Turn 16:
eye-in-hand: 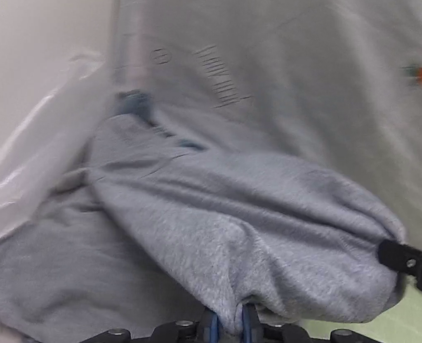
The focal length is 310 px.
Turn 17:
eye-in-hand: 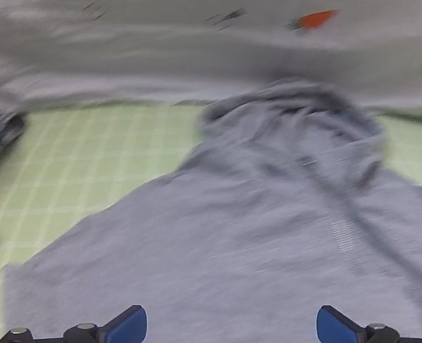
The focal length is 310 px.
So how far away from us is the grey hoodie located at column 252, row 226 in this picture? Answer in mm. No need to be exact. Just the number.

291

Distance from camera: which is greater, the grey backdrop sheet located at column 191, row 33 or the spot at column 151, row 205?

grey backdrop sheet located at column 191, row 33

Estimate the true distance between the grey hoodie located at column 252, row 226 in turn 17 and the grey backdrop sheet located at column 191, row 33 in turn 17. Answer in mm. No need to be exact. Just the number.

323

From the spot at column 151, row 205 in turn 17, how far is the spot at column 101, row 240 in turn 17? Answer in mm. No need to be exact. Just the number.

65

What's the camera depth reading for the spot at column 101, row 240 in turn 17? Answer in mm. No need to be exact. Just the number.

290

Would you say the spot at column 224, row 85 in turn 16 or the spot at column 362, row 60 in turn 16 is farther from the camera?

spot at column 224, row 85 in turn 16

